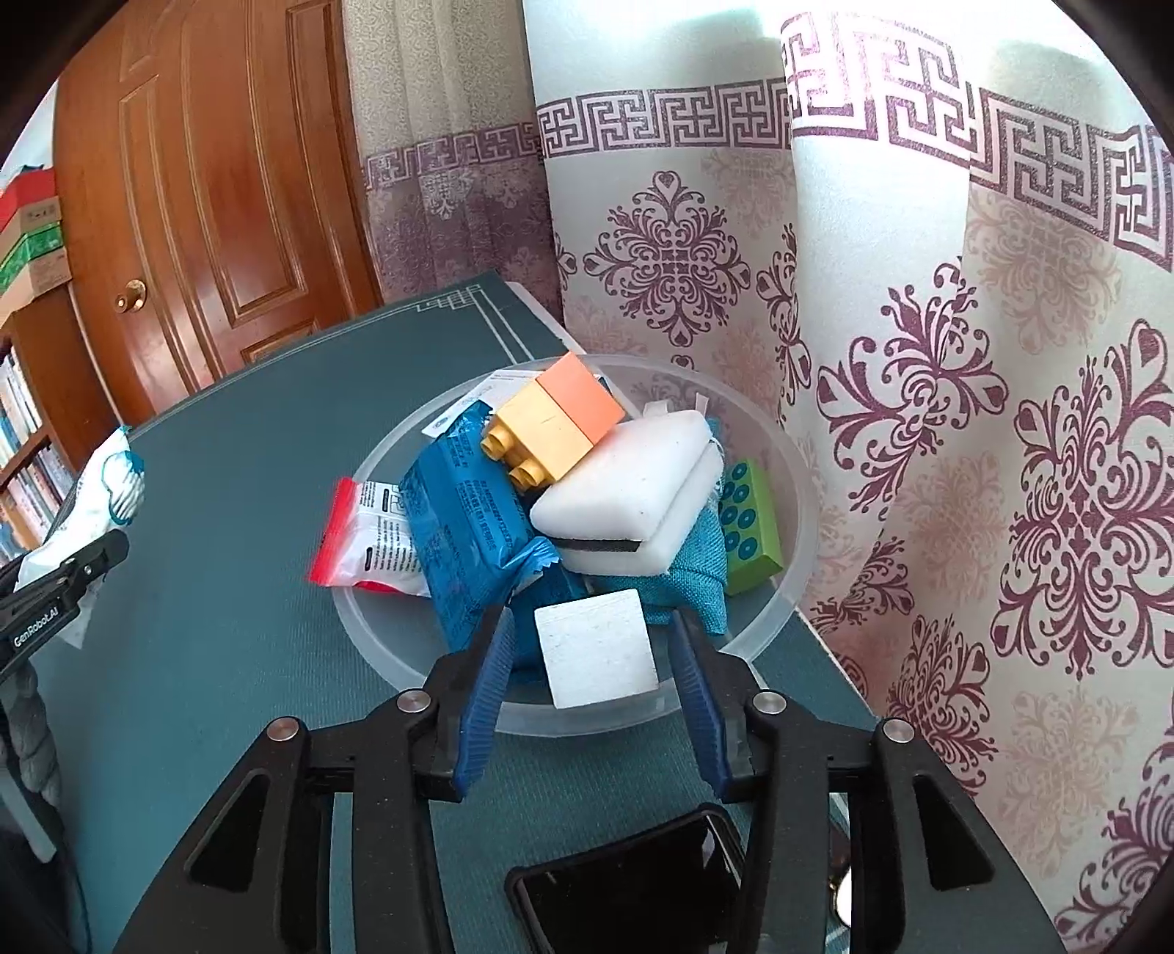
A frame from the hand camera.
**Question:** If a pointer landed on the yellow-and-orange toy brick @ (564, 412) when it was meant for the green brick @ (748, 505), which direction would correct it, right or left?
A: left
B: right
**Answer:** B: right

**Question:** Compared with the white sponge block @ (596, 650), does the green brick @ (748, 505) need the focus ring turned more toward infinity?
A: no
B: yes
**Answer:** B: yes

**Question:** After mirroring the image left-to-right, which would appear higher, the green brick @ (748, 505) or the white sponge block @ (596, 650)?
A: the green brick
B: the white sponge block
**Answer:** A: the green brick

